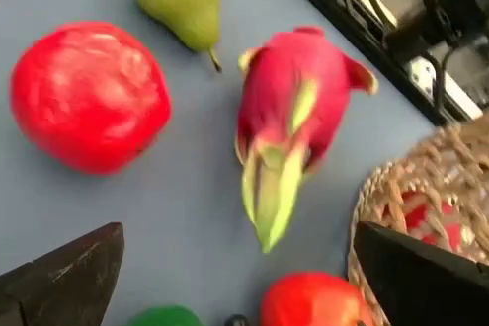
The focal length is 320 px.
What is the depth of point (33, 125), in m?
0.150
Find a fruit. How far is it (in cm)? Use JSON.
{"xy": [91, 103], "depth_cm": 15.0}
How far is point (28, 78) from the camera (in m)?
0.145
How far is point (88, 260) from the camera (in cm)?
8.1
